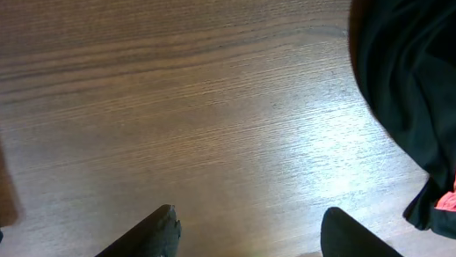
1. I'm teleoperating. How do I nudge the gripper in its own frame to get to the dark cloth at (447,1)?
0.165m right, then 0.061m up, then 0.183m forward
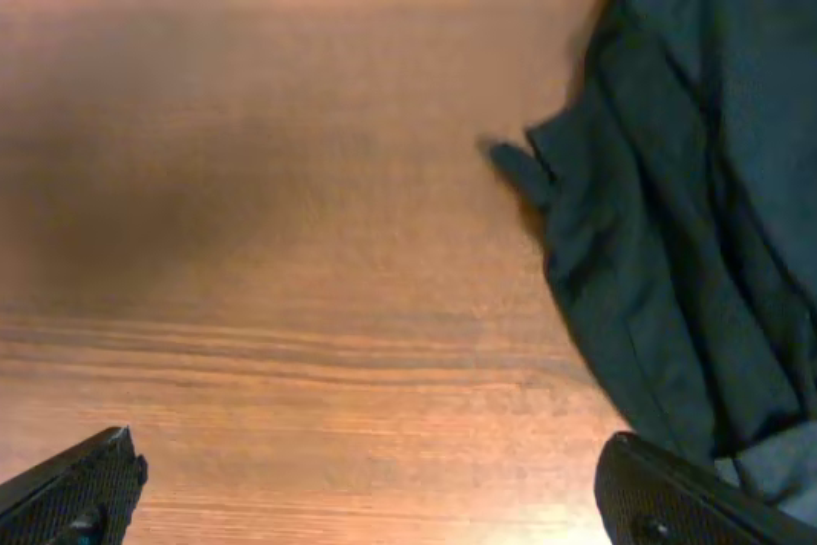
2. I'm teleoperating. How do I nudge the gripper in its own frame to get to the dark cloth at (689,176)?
0.195m right, then 0.000m up, then 0.228m forward
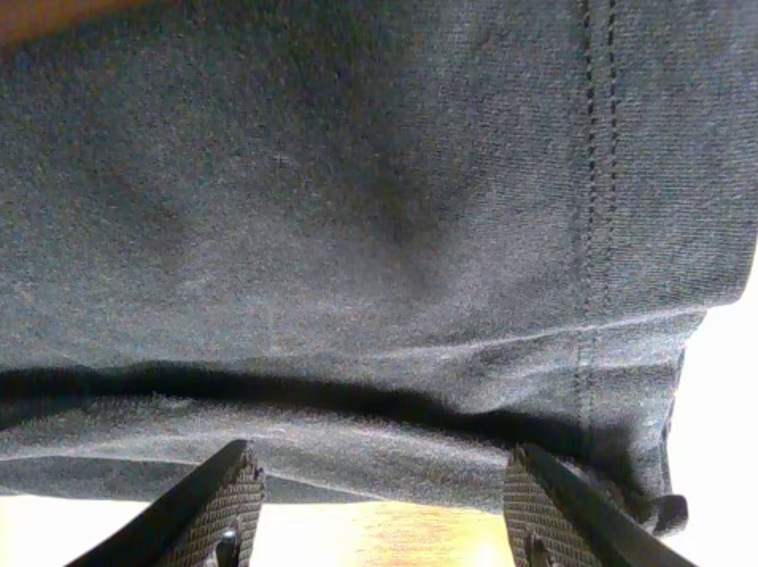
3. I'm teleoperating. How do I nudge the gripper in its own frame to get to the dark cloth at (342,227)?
0.008m left, then 0.037m up, then 0.030m forward
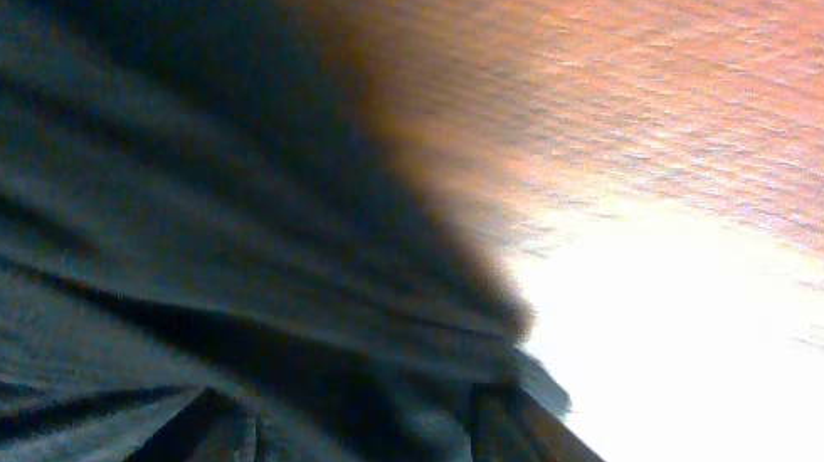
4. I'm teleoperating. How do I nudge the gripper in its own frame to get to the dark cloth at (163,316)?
0.040m left, then 0.005m up, then 0.017m forward
